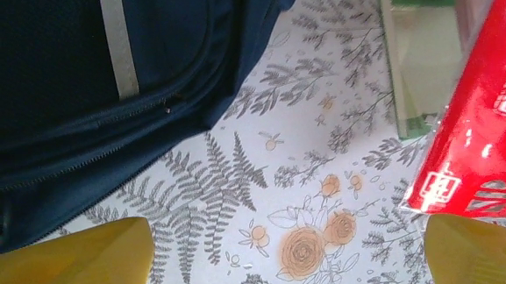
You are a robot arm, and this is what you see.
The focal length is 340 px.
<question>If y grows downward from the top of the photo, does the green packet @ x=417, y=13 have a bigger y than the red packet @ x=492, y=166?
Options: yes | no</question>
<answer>no</answer>
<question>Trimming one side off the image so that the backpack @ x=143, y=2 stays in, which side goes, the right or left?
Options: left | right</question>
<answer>right</answer>
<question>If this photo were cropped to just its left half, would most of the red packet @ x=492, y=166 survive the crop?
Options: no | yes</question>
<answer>no</answer>
